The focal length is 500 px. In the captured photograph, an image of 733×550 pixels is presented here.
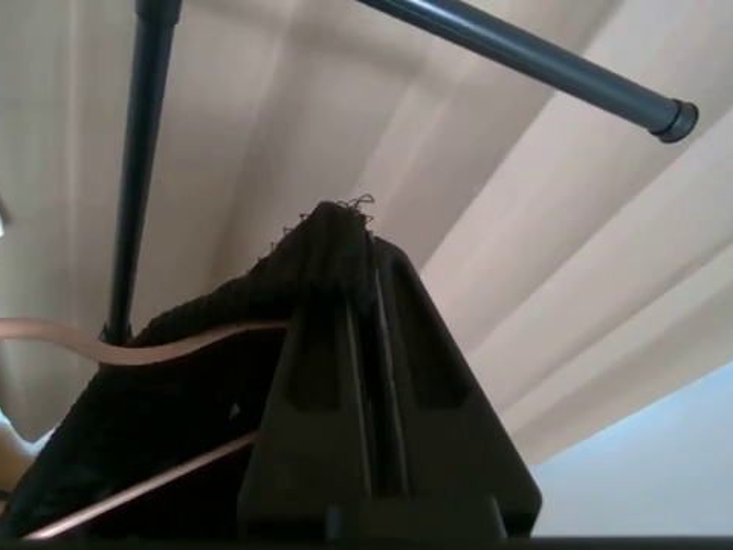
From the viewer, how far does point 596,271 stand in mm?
787

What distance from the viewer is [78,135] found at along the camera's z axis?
544 millimetres

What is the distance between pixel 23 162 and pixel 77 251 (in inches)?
7.31

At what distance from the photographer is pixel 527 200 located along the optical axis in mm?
670

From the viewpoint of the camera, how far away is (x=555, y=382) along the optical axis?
1037 mm

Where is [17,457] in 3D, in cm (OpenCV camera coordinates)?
(-81.1, 42.6, 107.4)

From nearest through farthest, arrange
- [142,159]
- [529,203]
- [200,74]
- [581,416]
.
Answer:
[142,159] < [200,74] < [529,203] < [581,416]

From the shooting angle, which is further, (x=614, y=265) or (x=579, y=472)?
(x=579, y=472)

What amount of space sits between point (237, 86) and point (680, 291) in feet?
2.431

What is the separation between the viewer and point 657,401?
3.466ft

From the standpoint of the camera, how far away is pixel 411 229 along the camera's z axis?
2.305ft

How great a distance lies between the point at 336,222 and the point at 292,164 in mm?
518

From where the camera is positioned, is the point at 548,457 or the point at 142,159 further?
the point at 548,457

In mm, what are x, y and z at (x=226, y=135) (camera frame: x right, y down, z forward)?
(-166, -166, 576)

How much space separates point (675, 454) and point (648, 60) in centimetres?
79.6

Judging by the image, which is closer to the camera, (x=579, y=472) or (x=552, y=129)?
(x=552, y=129)

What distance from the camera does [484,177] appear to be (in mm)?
636

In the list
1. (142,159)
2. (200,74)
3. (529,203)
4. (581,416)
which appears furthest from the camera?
(581,416)

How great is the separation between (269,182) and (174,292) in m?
0.279

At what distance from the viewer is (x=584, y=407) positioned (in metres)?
1.120

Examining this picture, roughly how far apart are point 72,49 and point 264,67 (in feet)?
0.636

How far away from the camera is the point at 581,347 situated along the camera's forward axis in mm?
946

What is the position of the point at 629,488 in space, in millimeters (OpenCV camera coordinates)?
(538, 438, 1069)
